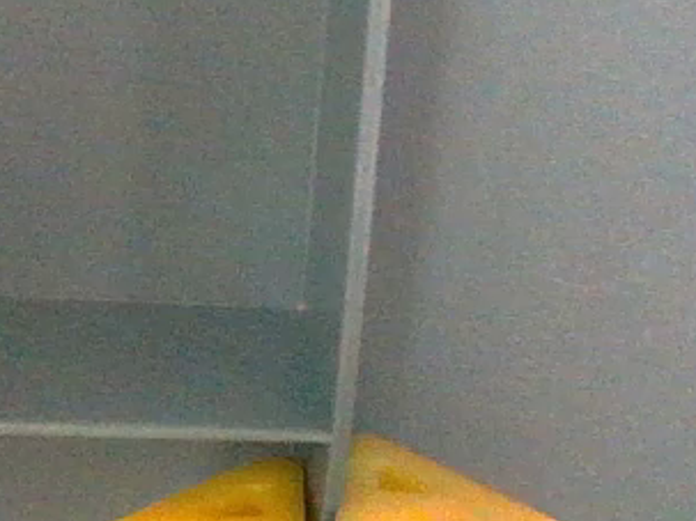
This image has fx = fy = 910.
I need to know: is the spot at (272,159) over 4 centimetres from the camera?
Yes
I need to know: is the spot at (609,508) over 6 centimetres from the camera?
Yes
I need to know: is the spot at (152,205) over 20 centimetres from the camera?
No
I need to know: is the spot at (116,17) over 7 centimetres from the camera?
Yes
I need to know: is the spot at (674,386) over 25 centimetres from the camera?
No
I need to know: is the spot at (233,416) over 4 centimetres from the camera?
Yes
